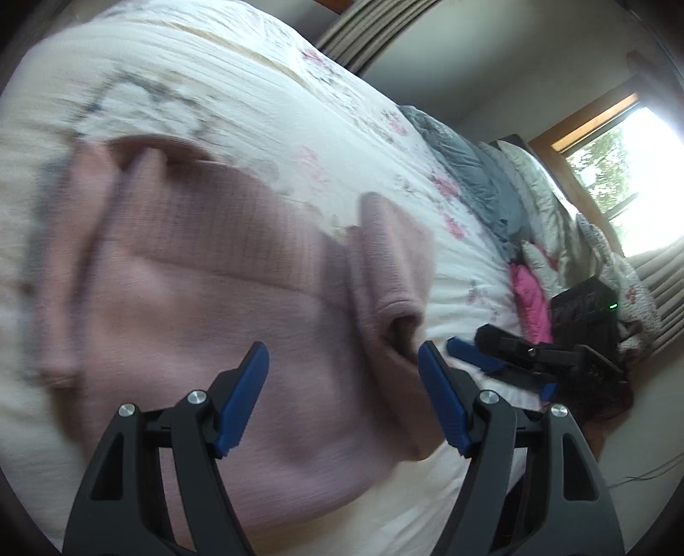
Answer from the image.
point (214, 273) depth:
0.155 m.
point (364, 321) observed depth:
0.212 m.
point (378, 100) camera range:
0.818 m.
point (379, 226) camera distance:
0.238 m.
point (331, 221) camera distance:
0.300 m.
point (262, 275) z-depth:
0.175 m.
